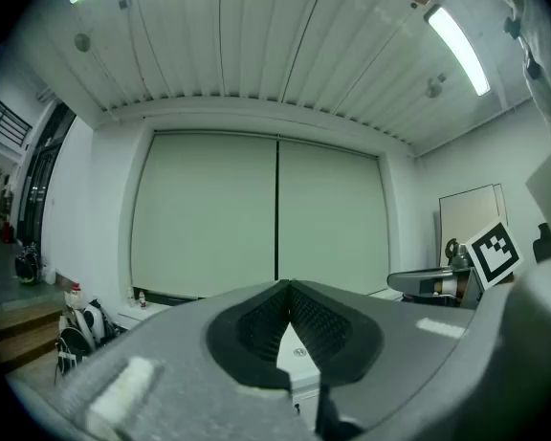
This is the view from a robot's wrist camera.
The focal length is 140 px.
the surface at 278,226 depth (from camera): 5.1ft
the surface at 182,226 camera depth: 4.5ft
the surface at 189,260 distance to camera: 4.4ft
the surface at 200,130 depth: 4.9ft
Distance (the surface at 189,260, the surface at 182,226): 1.2ft
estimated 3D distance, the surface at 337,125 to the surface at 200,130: 5.9ft
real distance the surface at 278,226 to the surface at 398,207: 5.9ft
